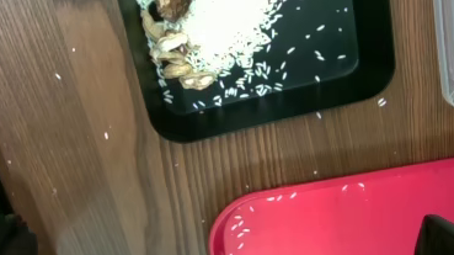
L/R of the black tray at (x=354, y=79) w.r.t. gripper: right
shift to point the jaws at the red tray at (x=314, y=240) (cm): right: 8 / down: 22
fingertip approach distance the black tray at (x=354, y=79) (cm): 24
gripper advance to level with the red tray at (x=314, y=240) (cm): 21
